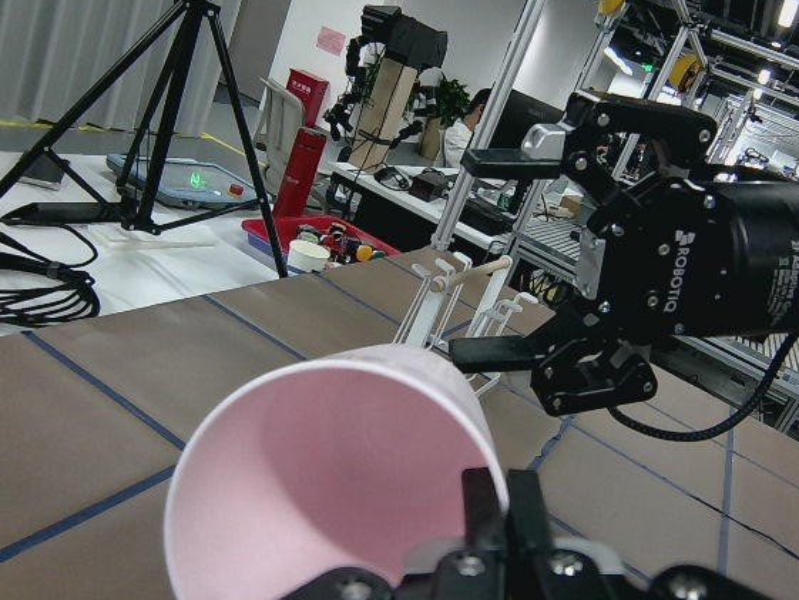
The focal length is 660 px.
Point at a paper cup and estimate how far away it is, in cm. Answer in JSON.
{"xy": [328, 468], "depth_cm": 21.5}
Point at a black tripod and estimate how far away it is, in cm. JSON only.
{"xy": [194, 6], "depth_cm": 98.8}
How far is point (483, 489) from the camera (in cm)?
14.6
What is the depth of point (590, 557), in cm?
11.6
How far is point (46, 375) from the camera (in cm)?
61.9
